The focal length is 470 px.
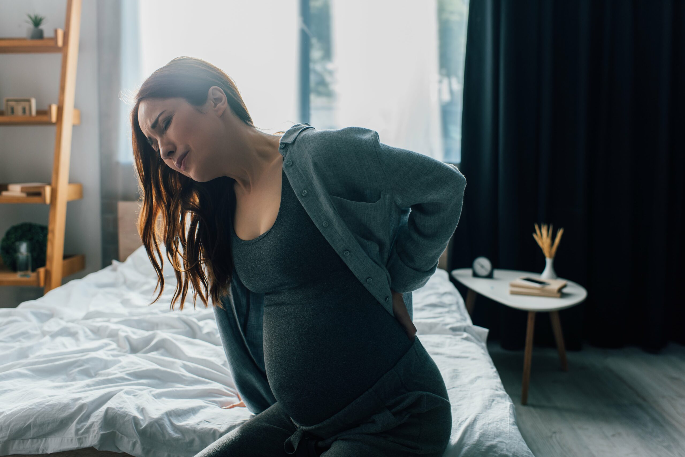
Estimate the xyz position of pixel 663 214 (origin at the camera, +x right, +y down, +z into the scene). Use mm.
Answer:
(1583, -69, 2314)

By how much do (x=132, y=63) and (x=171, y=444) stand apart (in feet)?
7.56

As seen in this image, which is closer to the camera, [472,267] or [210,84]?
[210,84]

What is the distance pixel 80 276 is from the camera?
2.81 metres

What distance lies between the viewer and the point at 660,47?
2.27 m

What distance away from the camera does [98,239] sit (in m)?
2.77

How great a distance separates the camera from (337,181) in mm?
808

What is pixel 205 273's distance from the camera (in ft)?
3.26

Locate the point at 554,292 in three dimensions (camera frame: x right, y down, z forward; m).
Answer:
(0.90, 0.27, 1.99)

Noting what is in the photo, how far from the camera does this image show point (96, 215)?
2756 millimetres

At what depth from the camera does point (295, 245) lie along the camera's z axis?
779mm

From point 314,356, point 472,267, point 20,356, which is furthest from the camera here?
point 472,267

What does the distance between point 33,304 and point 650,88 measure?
9.49 feet

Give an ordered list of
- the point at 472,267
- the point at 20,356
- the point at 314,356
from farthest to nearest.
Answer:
the point at 472,267 → the point at 20,356 → the point at 314,356

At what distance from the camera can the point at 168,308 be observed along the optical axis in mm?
1753

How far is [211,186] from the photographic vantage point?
97 cm

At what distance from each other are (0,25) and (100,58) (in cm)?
59

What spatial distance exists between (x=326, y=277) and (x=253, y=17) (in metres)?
2.24

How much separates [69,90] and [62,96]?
0.05 meters

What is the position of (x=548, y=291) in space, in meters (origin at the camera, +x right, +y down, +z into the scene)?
(0.88, 0.27, 2.00)

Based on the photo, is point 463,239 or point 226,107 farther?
point 463,239

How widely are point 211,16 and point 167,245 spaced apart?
2055 mm

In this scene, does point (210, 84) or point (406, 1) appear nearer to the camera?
point (210, 84)
